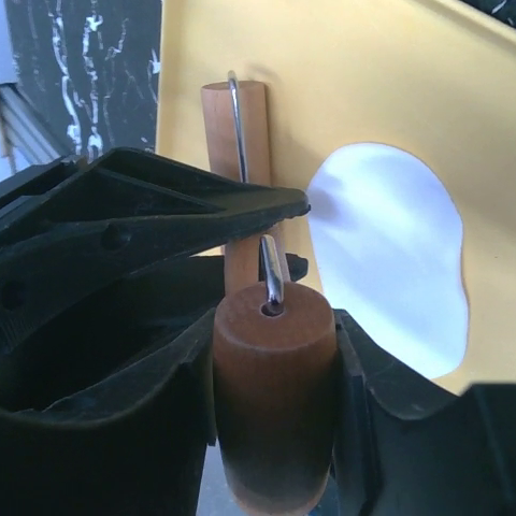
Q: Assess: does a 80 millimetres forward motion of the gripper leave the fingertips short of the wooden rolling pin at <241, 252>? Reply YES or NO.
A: NO
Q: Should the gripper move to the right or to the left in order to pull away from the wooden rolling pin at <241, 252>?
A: right
